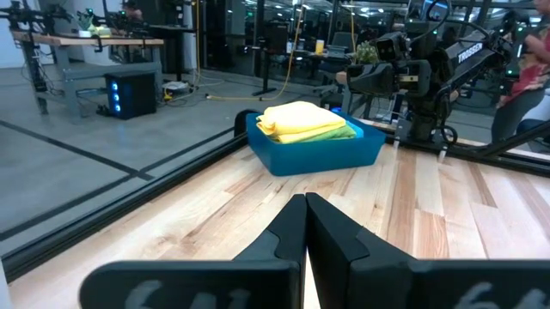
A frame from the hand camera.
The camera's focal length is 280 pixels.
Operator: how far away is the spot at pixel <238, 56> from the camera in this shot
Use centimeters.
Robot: Its depth is about 481.0 cm.
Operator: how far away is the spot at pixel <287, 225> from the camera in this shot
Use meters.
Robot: The spot at pixel <287, 225> sits about 0.076 m away.
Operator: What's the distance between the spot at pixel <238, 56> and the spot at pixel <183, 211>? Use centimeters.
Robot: Around 481.5 cm.
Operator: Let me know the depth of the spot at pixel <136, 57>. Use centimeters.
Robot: Maybe 343.1 cm.
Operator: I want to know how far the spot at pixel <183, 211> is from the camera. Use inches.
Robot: Somewhere near 15.4 in.
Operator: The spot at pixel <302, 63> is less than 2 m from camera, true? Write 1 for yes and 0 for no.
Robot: 0
